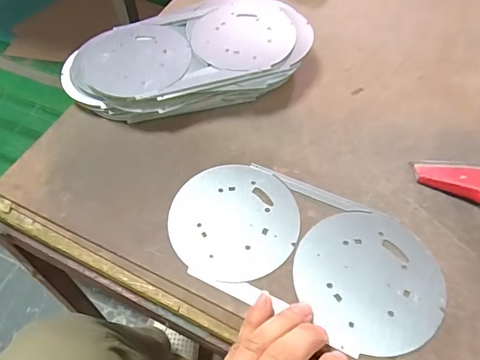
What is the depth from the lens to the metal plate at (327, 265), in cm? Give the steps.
Edge pixels: (178, 189), (440, 322)
True size across the line of sight ≈ 20.8 cm
Size in pixels = √((440 - 178)² + (322 - 189)²) = 294 px
Focal length ≈ 420 px
Distance = focal length · true size / size in pixels = 420 · 20.8 / 294 = 29.7 cm
